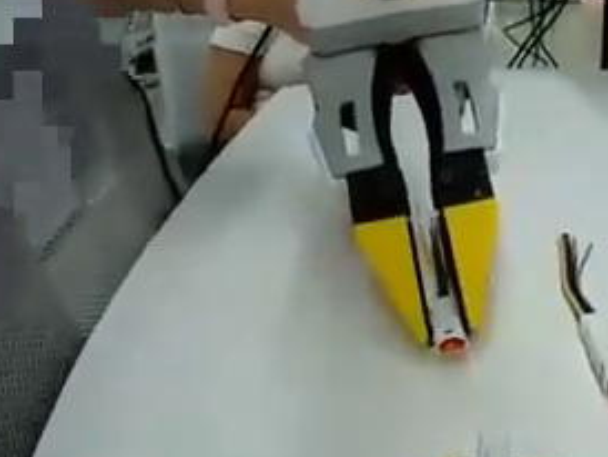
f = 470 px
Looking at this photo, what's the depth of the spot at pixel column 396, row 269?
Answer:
About 17.1 cm.
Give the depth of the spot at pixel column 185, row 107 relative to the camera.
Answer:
About 95.6 cm.
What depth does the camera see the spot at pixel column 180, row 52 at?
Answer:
About 90.2 cm.
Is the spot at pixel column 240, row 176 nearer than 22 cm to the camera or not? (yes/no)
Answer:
No.
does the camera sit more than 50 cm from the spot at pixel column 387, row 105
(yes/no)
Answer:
No.
